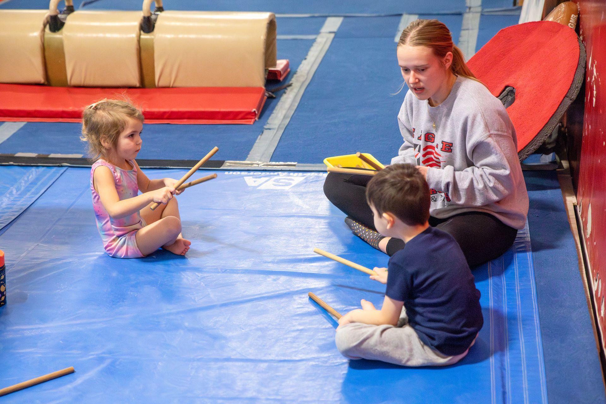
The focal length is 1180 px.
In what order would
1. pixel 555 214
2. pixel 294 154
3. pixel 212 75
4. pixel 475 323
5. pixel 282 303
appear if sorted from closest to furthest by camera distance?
pixel 475 323 → pixel 282 303 → pixel 555 214 → pixel 294 154 → pixel 212 75

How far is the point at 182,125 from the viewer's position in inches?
307

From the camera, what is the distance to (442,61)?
421cm

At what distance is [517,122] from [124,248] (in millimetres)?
2189

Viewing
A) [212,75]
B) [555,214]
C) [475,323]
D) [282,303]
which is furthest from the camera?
[212,75]

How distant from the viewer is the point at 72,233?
528 cm

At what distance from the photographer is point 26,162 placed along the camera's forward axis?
659 cm

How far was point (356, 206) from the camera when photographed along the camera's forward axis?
5004 mm

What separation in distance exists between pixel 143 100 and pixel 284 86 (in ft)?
4.41

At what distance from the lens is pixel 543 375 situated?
11.6 ft

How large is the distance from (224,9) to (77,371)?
10656 millimetres

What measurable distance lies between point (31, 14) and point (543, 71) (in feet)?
14.6

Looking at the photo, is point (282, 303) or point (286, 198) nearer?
point (282, 303)

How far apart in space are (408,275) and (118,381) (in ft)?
3.23

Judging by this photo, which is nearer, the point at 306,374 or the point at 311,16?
the point at 306,374

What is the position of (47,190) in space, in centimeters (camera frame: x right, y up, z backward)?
(-131, 6, -604)

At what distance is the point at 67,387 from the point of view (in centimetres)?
358

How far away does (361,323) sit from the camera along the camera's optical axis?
11.9 feet

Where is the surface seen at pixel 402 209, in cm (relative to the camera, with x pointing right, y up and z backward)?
(28, -2, -329)

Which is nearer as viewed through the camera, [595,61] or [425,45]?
[425,45]

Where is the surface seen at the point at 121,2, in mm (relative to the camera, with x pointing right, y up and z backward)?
(-2268, 2494, -14734)

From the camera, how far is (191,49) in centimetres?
841

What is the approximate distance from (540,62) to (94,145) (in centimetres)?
265
